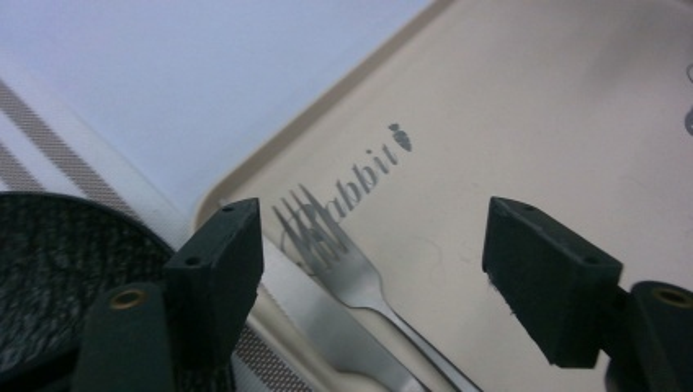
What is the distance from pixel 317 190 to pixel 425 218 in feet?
0.194

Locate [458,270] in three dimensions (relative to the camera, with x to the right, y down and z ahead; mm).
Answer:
(56, 37, 177)

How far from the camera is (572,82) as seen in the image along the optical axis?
0.238 meters

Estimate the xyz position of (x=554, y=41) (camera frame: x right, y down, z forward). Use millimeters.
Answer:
(151, -112, 255)

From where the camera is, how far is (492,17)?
26.5cm

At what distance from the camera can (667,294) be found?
6.5 centimetres

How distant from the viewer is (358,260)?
17.6 cm

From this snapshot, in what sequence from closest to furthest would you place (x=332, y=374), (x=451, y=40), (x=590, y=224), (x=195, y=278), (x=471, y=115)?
(x=195, y=278) → (x=332, y=374) → (x=590, y=224) → (x=471, y=115) → (x=451, y=40)

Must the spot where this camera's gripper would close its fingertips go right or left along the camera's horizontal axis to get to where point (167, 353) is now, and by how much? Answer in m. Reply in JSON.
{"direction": "left", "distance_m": 0.036}

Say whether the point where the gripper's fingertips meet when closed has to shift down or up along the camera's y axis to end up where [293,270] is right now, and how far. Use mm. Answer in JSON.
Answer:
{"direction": "down", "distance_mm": 28}

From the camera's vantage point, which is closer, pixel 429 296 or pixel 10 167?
pixel 429 296

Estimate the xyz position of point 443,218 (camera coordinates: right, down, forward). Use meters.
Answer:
(0.051, 0.011, 0.188)

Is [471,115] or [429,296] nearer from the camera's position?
[429,296]

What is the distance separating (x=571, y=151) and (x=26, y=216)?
0.286 metres

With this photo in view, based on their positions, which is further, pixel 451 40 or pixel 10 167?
pixel 451 40

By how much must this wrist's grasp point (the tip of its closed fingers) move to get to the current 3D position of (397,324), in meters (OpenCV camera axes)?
(0.014, 0.052, 0.051)

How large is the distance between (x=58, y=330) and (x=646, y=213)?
29.9 centimetres

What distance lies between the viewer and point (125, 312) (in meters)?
0.062

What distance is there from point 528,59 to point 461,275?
0.168 metres

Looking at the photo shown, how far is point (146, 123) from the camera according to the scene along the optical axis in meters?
0.211

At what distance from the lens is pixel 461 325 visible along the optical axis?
16.6 centimetres

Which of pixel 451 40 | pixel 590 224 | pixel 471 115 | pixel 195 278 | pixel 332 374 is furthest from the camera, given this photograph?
pixel 451 40

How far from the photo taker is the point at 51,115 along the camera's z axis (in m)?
0.210

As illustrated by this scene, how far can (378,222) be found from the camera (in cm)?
18.5

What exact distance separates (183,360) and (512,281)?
79 millimetres

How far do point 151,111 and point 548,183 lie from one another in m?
0.238

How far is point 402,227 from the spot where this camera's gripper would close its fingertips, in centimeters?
7.4
